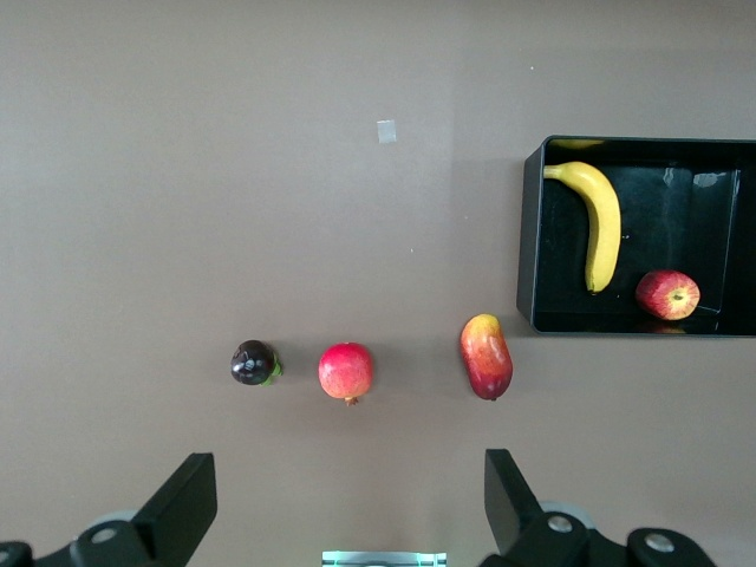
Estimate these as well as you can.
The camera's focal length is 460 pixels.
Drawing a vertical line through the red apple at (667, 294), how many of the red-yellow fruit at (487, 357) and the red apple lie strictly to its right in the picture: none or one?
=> None.
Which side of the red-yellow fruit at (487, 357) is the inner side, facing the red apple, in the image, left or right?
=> Right.
